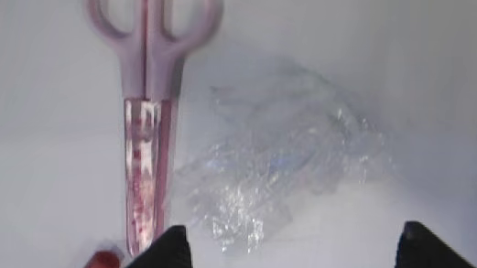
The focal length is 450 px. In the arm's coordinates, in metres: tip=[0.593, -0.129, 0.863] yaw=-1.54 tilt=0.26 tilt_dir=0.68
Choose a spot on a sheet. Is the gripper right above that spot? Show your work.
Sheet: pixel (285, 169)
Going straight down, the gripper lands at: (312, 168)
Error right in the picture ~ -0.011 m
Error up in the picture ~ -0.002 m
Picture right, in the arm's axes = (cos(yaw), sin(yaw)) = (cos(-1.54), sin(-1.54)) = (0.031, -1.000)
Picture up, in the arm's axes = (-sin(yaw), cos(yaw)) = (1.000, 0.031)
Move = error right * picture right + error up * picture up = -0.011 * (0.031, -1.000) + (-0.002) * (1.000, 0.031) = (-0.002, 0.011) m
Target = tip + move = (0.593, -0.129) + (-0.002, 0.011) = (0.591, -0.118) m
Length of the move = sqrt((-0.002)**2 + 0.011**2) = 0.011 m
Lined up (within 0.02 m)? 0.011 < 0.02, so yes
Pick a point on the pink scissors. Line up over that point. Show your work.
Pink scissors: pixel (147, 123)
Going straight down, the gripper lands at: (312, 168)
Error right in the picture ~ -0.067 m
Error up in the picture ~ 0.018 m
Picture right, in the arm's axes = (cos(yaw), sin(yaw)) = (cos(-1.54), sin(-1.54)) = (0.031, -1.000)
Picture up, in the arm's axes = (-sin(yaw), cos(yaw)) = (1.000, 0.031)
Move = error right * picture right + error up * picture up = -0.067 * (0.031, -1.000) + 0.018 * (1.000, 0.031) = (0.016, 0.068) m
Target = tip + move = (0.593, -0.129) + (0.016, 0.068) = (0.609, -0.061) m
Length of the move = sqrt(0.016**2 + 0.068**2) = 0.070 m
Lined up before the move (within 0.02 m)? 0.070 >= 0.02, so no
